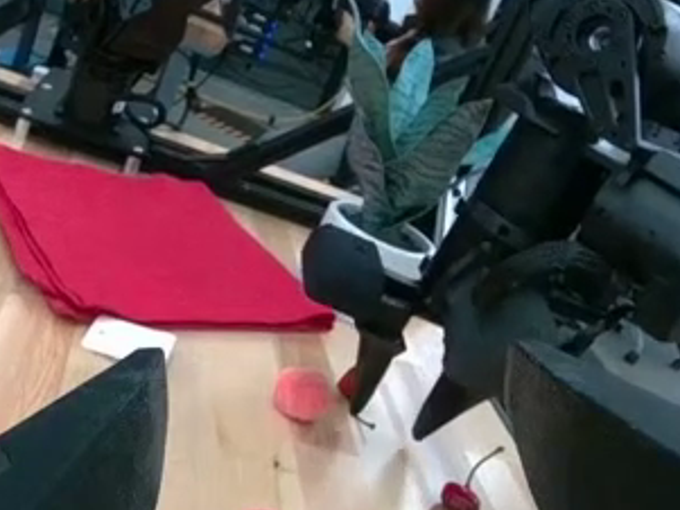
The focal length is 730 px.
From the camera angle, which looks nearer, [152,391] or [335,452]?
[152,391]

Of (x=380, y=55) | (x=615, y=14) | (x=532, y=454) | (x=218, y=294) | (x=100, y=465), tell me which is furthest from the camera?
(x=380, y=55)

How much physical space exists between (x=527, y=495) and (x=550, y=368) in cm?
42.2

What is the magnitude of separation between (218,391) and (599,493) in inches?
14.40

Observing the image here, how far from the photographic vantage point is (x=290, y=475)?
1.288 feet

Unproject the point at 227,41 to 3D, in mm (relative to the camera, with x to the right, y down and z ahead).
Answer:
(-303, -566, 1914)

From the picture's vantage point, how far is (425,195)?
0.583m

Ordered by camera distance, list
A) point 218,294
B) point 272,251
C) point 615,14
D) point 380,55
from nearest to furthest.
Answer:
point 615,14, point 218,294, point 380,55, point 272,251

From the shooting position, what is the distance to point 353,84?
22.53 inches

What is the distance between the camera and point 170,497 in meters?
0.338

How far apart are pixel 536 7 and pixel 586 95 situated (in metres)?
0.059

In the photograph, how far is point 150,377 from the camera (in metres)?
0.091

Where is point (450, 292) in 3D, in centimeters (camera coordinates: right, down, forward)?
(5.7, 2.0, 39.5)

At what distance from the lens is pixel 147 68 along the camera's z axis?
0.687 m

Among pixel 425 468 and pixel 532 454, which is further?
pixel 425 468

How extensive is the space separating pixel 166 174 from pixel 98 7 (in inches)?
6.59

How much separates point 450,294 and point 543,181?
0.074m

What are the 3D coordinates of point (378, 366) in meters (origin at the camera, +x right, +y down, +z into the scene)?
(0.021, 0.065, 0.433)

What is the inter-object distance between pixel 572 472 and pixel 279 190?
0.705 m

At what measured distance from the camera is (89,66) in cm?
66.8

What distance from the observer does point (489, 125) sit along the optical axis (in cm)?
57.2

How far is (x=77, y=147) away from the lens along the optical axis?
0.674 m

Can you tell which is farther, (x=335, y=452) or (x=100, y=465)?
(x=335, y=452)
